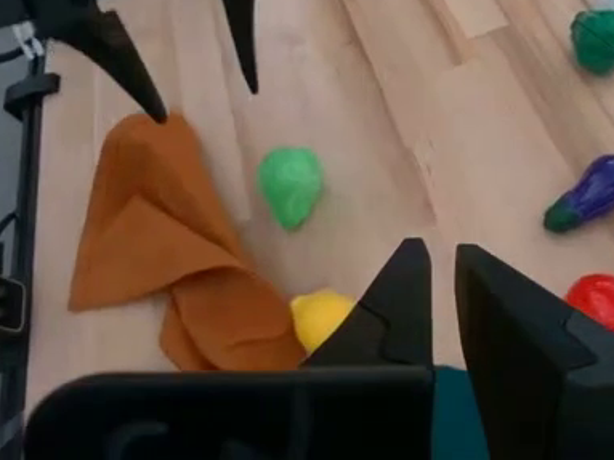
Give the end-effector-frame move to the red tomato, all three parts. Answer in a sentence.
0.125 m to the right, 0.125 m down and 0.175 m forward to get there.
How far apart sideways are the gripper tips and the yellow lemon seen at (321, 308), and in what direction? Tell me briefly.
Around 0.052 m to the left.
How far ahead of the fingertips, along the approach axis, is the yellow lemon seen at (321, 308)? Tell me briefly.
0.194 m from the fingertips.
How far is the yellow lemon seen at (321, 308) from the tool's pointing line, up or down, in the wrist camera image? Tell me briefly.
About 0.146 m down.
